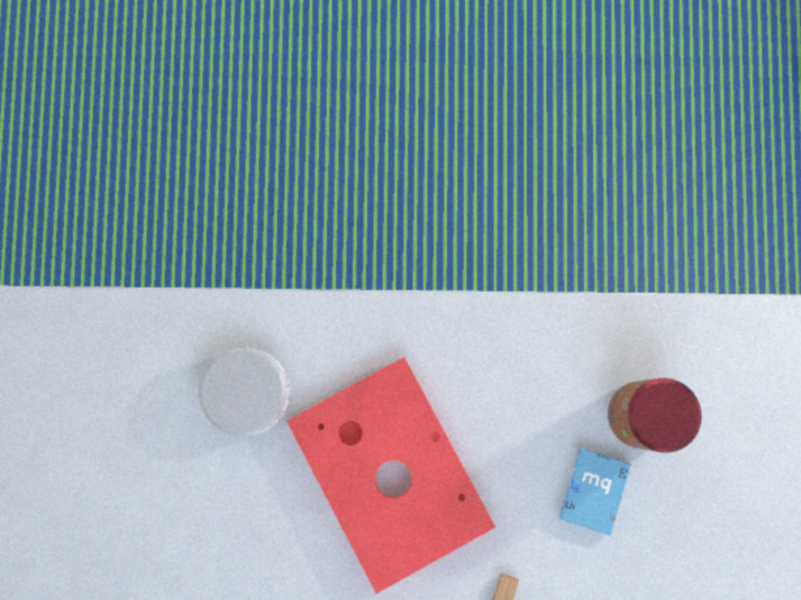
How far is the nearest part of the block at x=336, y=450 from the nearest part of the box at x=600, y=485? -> 6 cm
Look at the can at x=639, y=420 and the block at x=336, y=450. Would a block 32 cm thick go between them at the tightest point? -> no
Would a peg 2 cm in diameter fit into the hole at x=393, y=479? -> yes
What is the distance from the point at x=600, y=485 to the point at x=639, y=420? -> 13 cm
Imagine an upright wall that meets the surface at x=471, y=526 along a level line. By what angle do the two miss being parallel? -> 90 degrees
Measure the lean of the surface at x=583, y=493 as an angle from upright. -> 90 degrees
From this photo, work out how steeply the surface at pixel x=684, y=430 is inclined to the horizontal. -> 1 degree
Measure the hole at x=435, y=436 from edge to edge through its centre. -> 1 cm
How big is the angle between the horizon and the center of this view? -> 85 degrees
